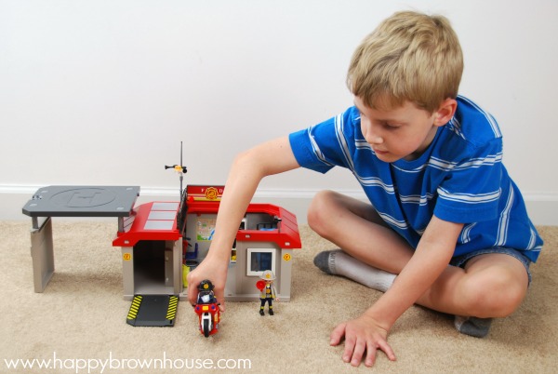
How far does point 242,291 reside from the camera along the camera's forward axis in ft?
3.68

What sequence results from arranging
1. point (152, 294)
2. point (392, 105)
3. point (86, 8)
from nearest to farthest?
point (392, 105) < point (152, 294) < point (86, 8)

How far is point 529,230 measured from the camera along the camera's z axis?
3.60 feet

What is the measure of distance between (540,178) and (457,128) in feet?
2.40

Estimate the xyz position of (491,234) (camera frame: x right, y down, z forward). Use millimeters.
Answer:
(367, 83, 1056)

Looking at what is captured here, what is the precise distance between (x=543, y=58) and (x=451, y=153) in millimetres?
692

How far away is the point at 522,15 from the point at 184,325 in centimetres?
105

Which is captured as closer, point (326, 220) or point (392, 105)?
point (392, 105)

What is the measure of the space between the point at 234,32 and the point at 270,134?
0.25 metres

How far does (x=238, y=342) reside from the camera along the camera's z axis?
38.1 inches

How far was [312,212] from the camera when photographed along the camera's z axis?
1.22 meters

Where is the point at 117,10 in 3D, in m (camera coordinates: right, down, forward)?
(-0.36, -0.39, 1.36)

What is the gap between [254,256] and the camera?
111 centimetres

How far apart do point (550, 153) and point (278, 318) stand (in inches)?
35.3

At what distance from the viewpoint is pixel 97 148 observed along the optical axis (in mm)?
1441

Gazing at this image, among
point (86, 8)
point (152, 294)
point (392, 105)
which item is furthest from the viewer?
point (86, 8)

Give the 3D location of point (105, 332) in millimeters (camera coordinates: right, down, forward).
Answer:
(-278, 234, 980)

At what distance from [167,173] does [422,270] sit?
0.73m

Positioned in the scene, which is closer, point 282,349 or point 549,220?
point 282,349

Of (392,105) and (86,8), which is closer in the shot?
(392,105)

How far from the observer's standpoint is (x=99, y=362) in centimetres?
90

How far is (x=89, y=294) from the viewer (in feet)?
3.64

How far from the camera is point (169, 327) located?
1.00 metres
